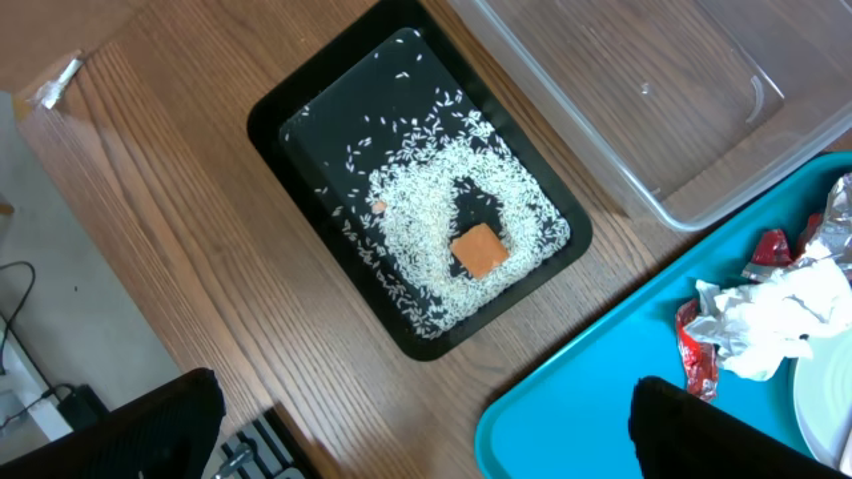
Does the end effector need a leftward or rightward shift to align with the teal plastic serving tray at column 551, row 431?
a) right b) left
a
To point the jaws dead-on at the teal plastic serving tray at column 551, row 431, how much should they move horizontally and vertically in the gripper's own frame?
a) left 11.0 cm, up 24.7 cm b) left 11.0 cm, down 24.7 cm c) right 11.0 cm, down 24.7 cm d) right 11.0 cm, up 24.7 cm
c
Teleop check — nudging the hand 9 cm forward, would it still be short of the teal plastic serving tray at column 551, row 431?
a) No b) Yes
b
